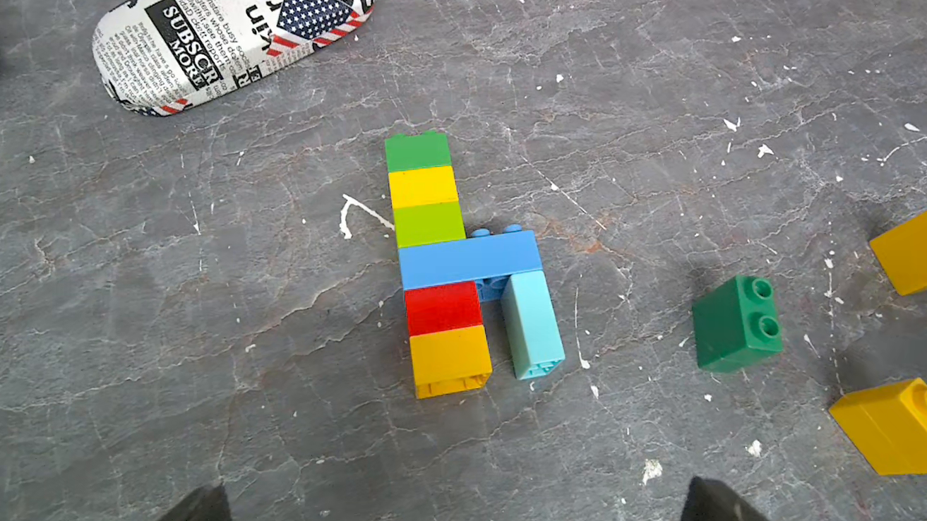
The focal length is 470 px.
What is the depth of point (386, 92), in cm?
28.8
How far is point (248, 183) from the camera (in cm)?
25.5
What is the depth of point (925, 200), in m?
0.285
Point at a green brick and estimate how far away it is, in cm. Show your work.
Position in the image: (736, 323)
Edges: (694, 331), (776, 315)
Apparent span = sqrt((776 - 694)**2 + (331 - 315)**2) = 84 px
Actual span ~ 3.8 cm
Depth = focal length * actual span / apparent span = 470 * 3.8 / 84 = 21.3 cm
